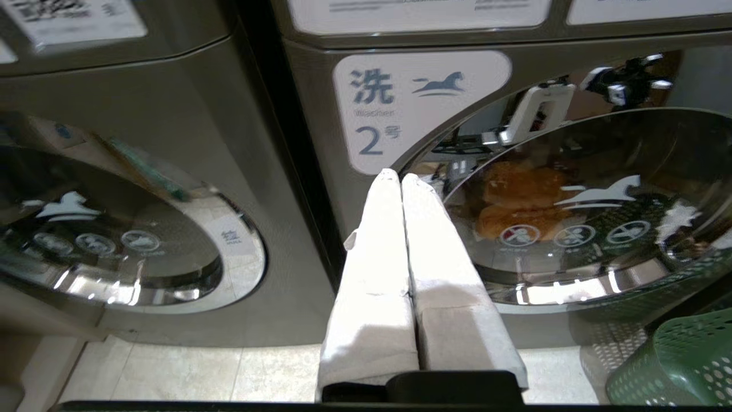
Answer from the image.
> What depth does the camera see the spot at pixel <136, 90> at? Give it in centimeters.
34.8 centimeters
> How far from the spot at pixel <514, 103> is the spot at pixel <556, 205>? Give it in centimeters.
20.3 centimeters
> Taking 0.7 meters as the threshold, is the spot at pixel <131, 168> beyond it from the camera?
nope
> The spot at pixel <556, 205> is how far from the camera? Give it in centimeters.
46.7 centimeters
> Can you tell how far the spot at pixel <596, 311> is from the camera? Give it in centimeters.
75.9 centimeters
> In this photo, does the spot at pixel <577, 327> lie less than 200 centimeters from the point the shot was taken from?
yep
